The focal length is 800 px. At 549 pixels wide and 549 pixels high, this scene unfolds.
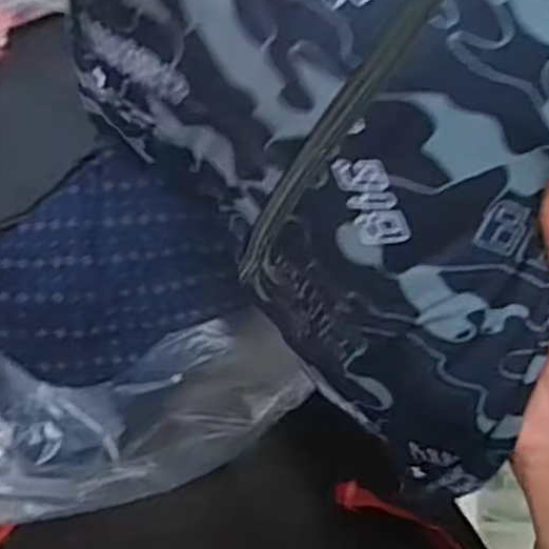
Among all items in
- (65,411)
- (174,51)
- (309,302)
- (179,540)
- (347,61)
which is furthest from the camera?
(65,411)

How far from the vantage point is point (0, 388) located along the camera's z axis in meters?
0.440

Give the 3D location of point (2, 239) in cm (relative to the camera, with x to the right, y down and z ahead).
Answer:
(-14.8, -2.0, 44.8)

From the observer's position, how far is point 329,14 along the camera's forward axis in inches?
10.26

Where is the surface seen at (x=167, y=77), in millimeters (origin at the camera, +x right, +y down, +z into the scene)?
(-42, -78, 317)

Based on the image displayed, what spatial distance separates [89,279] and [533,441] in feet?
0.793

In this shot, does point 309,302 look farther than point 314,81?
Yes

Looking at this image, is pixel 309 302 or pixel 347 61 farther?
pixel 309 302

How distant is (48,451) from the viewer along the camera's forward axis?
1.432ft

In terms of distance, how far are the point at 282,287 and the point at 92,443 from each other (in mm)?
162

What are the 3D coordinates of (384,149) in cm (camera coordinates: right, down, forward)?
(3.9, -4.4, 28.0)

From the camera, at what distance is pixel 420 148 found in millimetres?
275

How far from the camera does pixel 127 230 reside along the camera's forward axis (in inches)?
17.24

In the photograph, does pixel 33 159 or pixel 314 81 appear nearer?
pixel 314 81

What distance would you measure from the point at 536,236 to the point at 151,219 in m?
0.212

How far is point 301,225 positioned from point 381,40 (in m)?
0.084

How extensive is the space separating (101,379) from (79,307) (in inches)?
1.69

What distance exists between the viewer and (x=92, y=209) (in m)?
0.444

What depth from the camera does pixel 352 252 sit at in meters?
0.301

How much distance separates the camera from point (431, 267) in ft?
0.987

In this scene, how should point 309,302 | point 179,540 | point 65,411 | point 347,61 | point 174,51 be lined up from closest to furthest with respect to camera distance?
point 347,61, point 174,51, point 309,302, point 179,540, point 65,411

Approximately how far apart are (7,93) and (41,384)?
0.166 meters

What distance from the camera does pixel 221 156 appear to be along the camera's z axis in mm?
329
